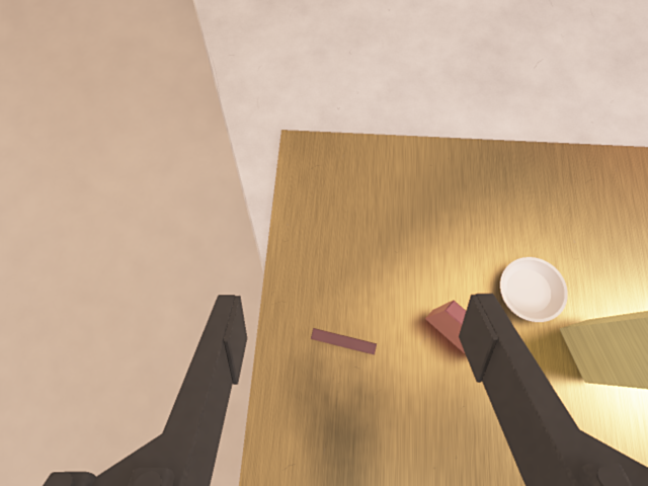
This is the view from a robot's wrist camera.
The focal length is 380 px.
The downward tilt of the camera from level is 73 degrees.
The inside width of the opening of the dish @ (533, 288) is 49 millimetres.
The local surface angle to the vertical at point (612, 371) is 0 degrees.
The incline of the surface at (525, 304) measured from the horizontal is 0 degrees.
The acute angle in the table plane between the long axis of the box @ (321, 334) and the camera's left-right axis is 14 degrees.
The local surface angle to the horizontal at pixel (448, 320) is 89 degrees.
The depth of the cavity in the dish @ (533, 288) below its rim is 9 millimetres.
